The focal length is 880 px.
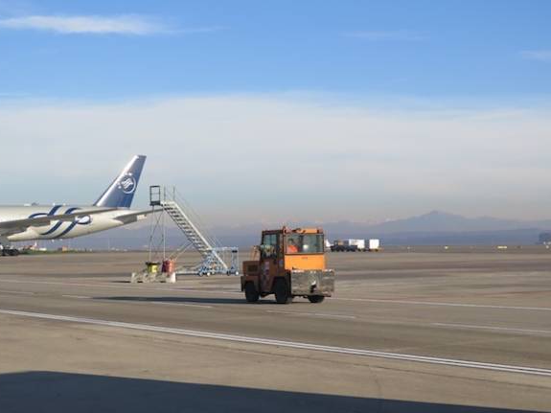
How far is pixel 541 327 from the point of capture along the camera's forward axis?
71.0 ft

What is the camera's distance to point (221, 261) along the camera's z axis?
57.8 metres

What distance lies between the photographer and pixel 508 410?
36.0 feet

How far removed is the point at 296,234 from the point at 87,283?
20.6 meters

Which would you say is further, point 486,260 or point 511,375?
point 486,260

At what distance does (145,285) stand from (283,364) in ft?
103

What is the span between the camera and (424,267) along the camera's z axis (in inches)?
2459

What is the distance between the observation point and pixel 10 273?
59.5 m

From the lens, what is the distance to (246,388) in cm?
1269

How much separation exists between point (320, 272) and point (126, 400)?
17921 mm

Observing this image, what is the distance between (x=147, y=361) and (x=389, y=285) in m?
27.4

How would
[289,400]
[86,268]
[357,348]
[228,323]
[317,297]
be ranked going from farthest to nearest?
[86,268]
[317,297]
[228,323]
[357,348]
[289,400]

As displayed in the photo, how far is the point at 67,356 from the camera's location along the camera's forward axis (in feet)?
54.0

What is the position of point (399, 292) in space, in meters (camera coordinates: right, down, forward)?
(5.11, 3.57, 36.30)

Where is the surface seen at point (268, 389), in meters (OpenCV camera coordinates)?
(-0.10, 2.62, 12.56)

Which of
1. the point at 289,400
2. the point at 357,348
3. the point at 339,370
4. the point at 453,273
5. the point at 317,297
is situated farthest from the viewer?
the point at 453,273

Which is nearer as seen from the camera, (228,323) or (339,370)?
(339,370)

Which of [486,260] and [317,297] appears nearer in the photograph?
[317,297]

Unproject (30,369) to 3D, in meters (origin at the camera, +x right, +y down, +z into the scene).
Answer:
(-4.15, 2.76, 14.88)

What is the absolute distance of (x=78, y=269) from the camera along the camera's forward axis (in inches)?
2622

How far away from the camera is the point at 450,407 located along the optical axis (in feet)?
36.7

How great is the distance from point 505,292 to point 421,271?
20.3 metres

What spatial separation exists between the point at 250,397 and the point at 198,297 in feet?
75.6
